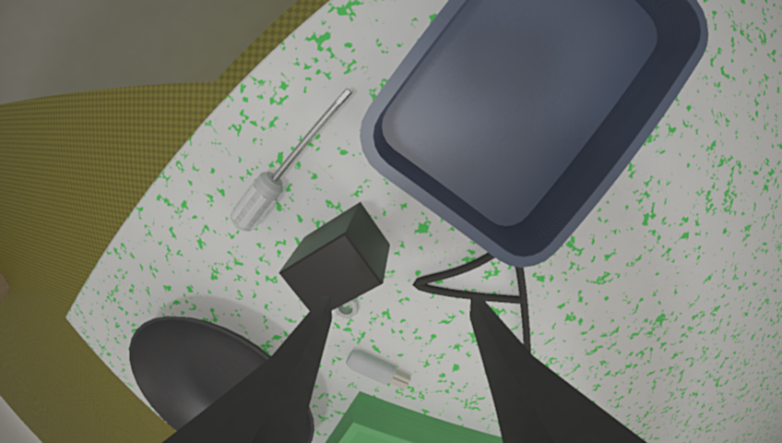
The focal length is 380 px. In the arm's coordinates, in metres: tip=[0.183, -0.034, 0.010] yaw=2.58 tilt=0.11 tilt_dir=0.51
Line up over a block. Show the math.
Block: pixel (338, 259)
Spot straight below the gripper: (407, 224)
Error right in the picture ≈ -0.035 m
Error up in the picture ≈ 0.001 m
Picture right, in the arm's axes = (cos(yaw), sin(yaw)) = (cos(2.58), sin(2.58)) = (-0.846, 0.533)
Picture up, in the arm's axes = (-sin(yaw), cos(yaw)) = (-0.533, -0.846)
Move = error right × picture right + error up × picture up = -0.035 × (-0.846, 0.533) + 0.001 × (-0.533, -0.846) = (0.029, -0.020) m
Goal = tip + move = (0.183, -0.034) + (0.029, -0.020) = (0.212, -0.054) m
Distance to move = √(0.029² + (-0.020)²) = 0.035 m
Lined up already (within 0.02 m)? 0.035 ≥ 0.02, so no
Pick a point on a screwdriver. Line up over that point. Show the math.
Screwdriver: pixel (271, 182)
Spot straight below the gripper: (407, 224)
Error right in the picture ≈ -0.084 m
Error up in the picture ≈ 0.034 m
Picture right, in the arm's axes = (cos(yaw), sin(yaw)) = (cos(2.58), sin(2.58)) = (-0.846, 0.533)
Picture up, in the arm's axes = (-sin(yaw), cos(yaw)) = (-0.533, -0.846)
Move = error right × picture right + error up × picture up = -0.084 × (-0.846, 0.533) + 0.034 × (-0.533, -0.846) = (0.053, -0.074) m
Goal = tip + move = (0.183, -0.034) + (0.053, -0.074) = (0.236, -0.108) m
Distance to move = √(0.053² + (-0.074)²) = 0.091 m
Lined up already (within 0.02 m)? 0.091 ≥ 0.02, so no
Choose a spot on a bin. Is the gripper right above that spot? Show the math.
Bin: pixel (529, 112)
Spot straight below the gripper: (407, 224)
Error right in the picture ≈ 0.076 m
Error up in the picture ≈ 0.075 m
Picture right, in the arm's axes = (cos(yaw), sin(yaw)) = (cos(2.58), sin(2.58)) = (-0.846, 0.533)
Picture up, in the arm's axes = (-sin(yaw), cos(yaw)) = (-0.533, -0.846)
Move = error right × picture right + error up × picture up = 0.076 × (-0.846, 0.533) + 0.075 × (-0.533, -0.846) = (-0.104, -0.023) m
Goal = tip + move = (0.183, -0.034) + (-0.104, -0.023) = (0.079, -0.057) m
Distance to move = √((-0.104)² + (-0.023)²) = 0.107 m
Lined up (within 0.02 m)? 0.107 ≥ 0.02, so no
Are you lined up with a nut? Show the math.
Nut: pixel (348, 311)
Spot straight below the gripper: (407, 224)
Error right in the picture ≈ -0.043 m
Error up in the picture ≈ -0.066 m
Picture right, in the arm's axes = (cos(yaw), sin(yaw)) = (cos(2.58), sin(2.58)) = (-0.846, 0.533)
Picture up, in the arm's axes = (-sin(yaw), cos(yaw)) = (-0.533, -0.846)
Move = error right × picture right + error up × picture up = -0.043 × (-0.846, 0.533) + (-0.066) × (-0.533, -0.846) = (0.072, 0.033) m
Goal = tip + move = (0.183, -0.034) + (0.072, 0.033) = (0.255, -0.001) m
Distance to move = √(0.072² + 0.033²) = 0.079 m
Lined up (within 0.02 m)? 0.079 ≥ 0.02, so no
